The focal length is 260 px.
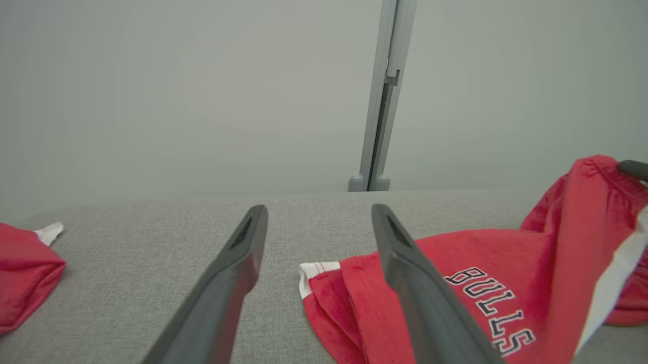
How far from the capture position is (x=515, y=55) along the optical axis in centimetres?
61.8

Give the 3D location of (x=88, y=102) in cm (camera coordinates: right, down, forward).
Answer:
(-49.3, -16.6, 53.7)

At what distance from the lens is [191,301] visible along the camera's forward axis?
0.206ft

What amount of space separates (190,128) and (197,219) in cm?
37.2

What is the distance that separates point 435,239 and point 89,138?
0.722 meters

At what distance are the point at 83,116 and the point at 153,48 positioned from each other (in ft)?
0.713

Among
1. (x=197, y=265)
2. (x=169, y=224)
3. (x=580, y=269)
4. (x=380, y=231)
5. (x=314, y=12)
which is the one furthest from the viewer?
(x=314, y=12)

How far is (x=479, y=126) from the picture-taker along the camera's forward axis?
69.3cm

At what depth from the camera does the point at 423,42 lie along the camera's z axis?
583 millimetres

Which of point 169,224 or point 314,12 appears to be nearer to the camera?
point 169,224

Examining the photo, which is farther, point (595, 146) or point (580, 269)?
point (595, 146)

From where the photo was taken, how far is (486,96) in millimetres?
656

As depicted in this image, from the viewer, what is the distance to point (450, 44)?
59.2 centimetres

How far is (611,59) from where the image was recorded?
2.124ft

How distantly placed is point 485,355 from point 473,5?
28.21 inches

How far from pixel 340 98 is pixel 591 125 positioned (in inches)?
29.64

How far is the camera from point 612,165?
22.2cm

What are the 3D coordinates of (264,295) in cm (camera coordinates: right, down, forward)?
(-4.7, 8.9, 20.0)

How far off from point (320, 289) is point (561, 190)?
0.771 feet

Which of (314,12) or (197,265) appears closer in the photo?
(197,265)

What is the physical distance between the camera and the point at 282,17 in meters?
0.527

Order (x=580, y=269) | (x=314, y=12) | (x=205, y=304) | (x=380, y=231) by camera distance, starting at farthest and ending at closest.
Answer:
(x=314, y=12), (x=580, y=269), (x=380, y=231), (x=205, y=304)

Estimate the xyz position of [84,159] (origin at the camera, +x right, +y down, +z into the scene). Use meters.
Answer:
(-0.549, -0.053, 0.586)
